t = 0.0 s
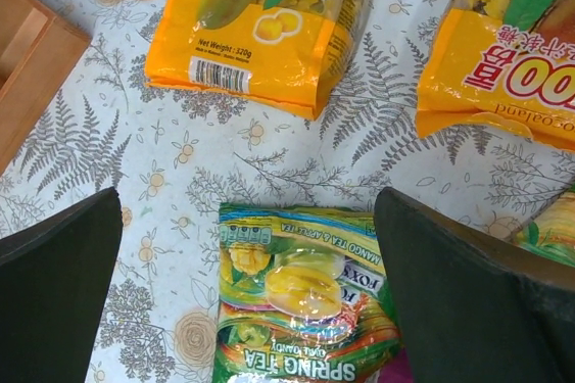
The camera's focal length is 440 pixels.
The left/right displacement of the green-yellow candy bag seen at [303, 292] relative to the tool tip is 3.6 cm to the right.
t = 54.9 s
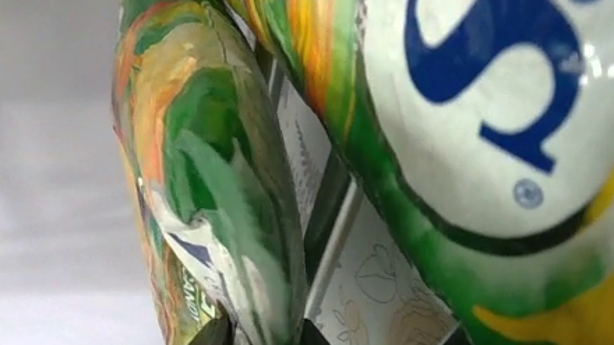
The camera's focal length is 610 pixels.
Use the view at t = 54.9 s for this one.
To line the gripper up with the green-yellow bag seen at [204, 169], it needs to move 0.9 cm to the left.
